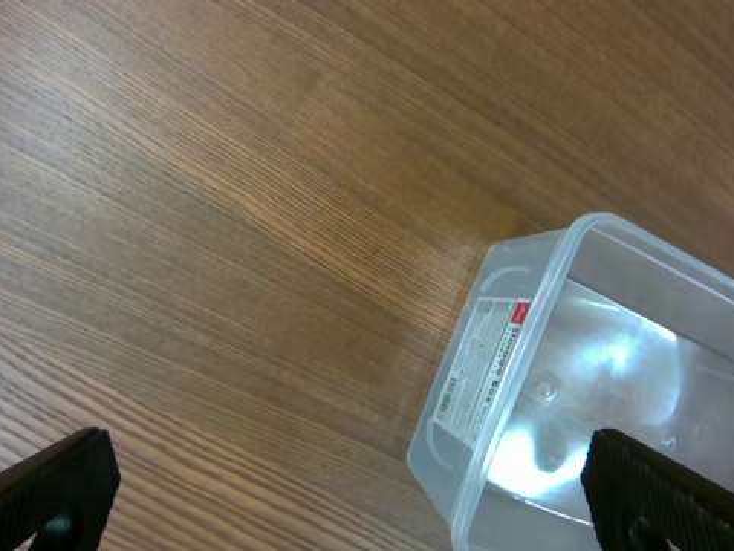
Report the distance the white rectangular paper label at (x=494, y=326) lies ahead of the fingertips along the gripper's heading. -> 0.17m
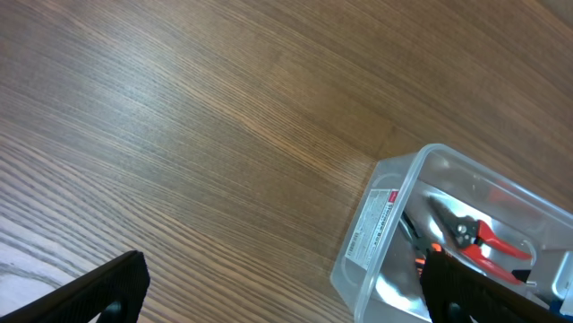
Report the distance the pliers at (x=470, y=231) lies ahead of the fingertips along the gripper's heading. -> 0.22m
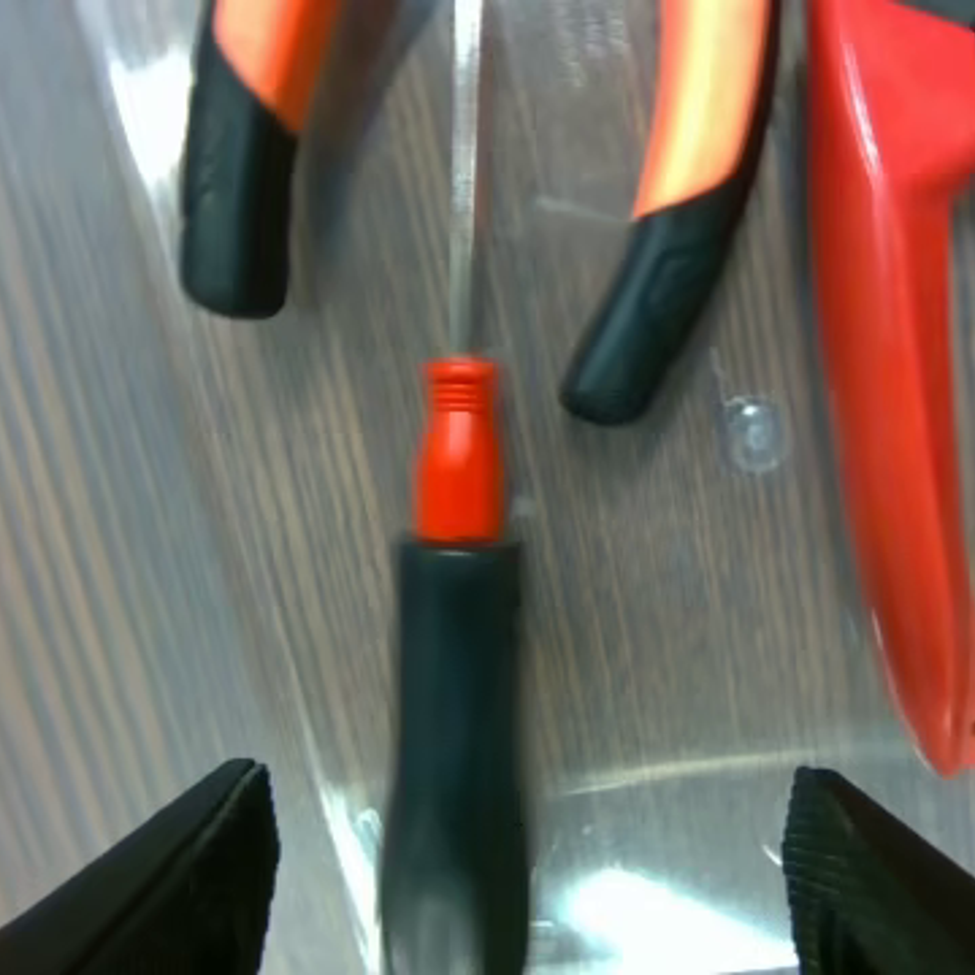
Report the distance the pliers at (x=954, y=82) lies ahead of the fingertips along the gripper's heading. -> 0.04m
